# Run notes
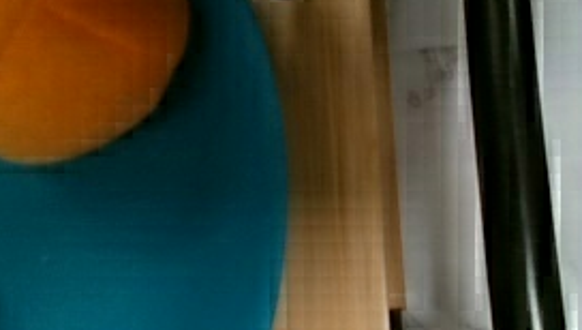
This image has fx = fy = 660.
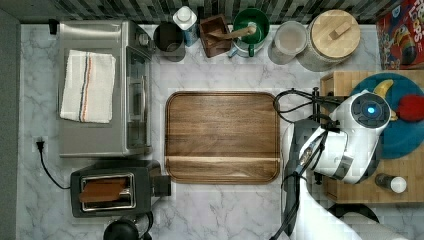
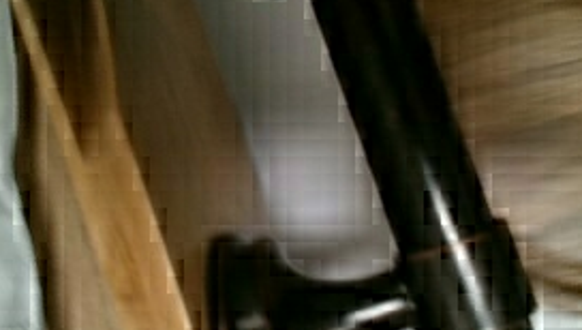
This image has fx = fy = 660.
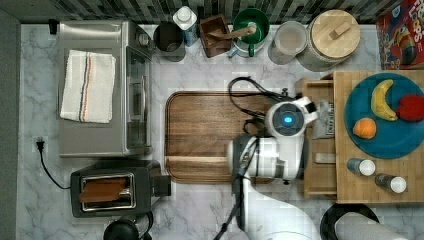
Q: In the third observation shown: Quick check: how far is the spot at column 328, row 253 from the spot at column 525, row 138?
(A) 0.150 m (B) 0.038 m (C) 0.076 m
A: (C)
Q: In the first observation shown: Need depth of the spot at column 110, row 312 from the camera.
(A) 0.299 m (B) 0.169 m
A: (B)
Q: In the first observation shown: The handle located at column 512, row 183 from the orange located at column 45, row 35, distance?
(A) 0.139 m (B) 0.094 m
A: (A)
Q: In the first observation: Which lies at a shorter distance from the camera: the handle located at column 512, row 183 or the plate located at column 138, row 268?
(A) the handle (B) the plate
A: (B)
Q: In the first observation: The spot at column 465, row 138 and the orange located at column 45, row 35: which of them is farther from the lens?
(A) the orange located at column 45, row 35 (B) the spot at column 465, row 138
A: (B)
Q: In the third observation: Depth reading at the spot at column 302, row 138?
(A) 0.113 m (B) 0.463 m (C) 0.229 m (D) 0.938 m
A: (C)
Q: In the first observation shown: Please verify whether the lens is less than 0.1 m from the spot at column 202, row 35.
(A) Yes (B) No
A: (B)
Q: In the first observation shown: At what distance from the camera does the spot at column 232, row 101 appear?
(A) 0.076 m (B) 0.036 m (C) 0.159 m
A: (C)
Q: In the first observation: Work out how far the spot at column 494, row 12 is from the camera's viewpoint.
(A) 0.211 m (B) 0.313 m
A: (A)
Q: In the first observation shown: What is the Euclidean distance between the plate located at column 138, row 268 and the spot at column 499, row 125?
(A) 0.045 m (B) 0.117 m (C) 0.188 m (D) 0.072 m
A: (B)
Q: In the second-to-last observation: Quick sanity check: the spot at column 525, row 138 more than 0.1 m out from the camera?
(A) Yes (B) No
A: (A)
